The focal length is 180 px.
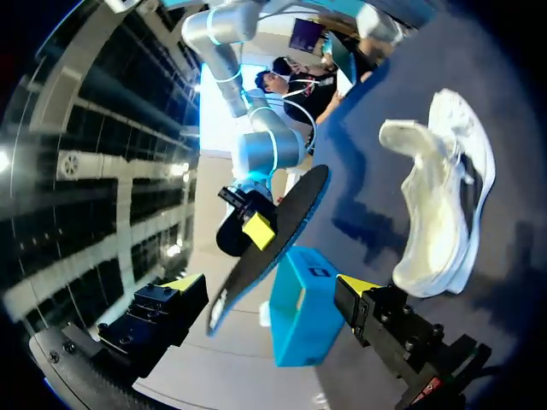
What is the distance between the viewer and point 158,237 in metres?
4.957

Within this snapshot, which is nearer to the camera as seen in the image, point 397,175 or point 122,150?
point 397,175

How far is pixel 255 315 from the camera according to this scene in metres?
2.150

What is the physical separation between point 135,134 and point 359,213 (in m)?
4.851

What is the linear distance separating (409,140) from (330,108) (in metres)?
1.199

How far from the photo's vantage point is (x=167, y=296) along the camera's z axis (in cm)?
6.2

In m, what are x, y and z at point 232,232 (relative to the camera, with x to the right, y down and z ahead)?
(-0.063, 0.037, 0.280)

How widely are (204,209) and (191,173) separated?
4.105m

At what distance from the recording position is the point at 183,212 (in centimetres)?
602.4

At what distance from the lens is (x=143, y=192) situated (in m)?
4.011

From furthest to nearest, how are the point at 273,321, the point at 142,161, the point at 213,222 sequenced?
the point at 142,161 → the point at 213,222 → the point at 273,321

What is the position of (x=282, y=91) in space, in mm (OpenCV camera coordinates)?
(90, -991, 1293)

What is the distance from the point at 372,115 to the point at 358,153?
130 millimetres

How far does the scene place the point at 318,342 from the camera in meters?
0.381

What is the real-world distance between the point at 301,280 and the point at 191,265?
254.0 cm

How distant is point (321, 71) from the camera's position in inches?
44.87

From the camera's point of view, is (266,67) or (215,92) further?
(215,92)

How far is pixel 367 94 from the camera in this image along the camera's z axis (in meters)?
0.438

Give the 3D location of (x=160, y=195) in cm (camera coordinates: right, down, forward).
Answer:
(-341.6, -43.3, 478.4)

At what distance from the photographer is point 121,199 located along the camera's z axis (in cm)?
326.3

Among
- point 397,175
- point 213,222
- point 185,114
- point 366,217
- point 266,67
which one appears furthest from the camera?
point 185,114

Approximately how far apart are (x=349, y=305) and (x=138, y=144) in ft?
16.459
